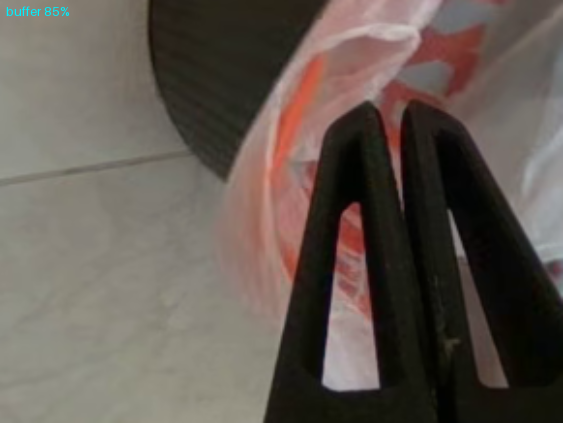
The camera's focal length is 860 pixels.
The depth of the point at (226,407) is 47.3 centimetres.
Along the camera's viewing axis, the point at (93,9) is 37.4 centimetres out.
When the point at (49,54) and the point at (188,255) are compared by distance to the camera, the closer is the point at (49,54).
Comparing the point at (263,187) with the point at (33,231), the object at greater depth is the point at (33,231).
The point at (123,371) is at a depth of 43.4 centimetres.
